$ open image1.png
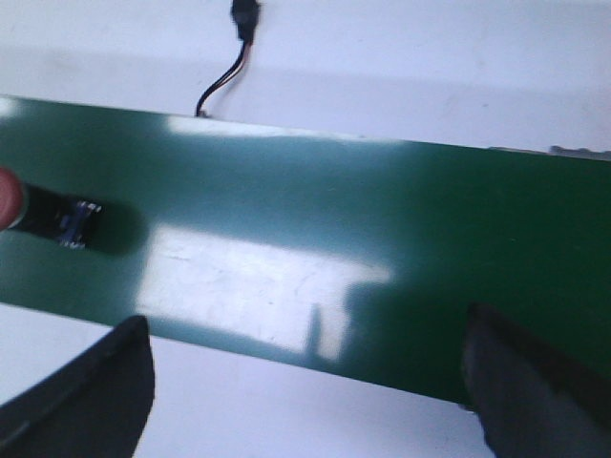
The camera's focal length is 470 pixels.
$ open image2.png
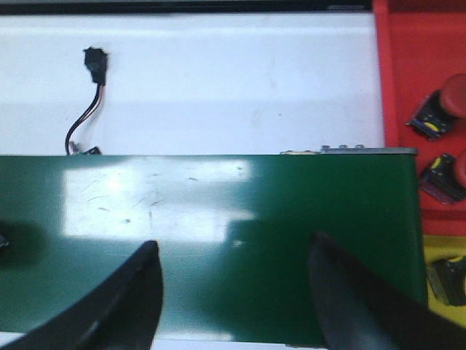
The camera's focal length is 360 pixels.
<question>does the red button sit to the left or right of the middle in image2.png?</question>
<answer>Right.</answer>
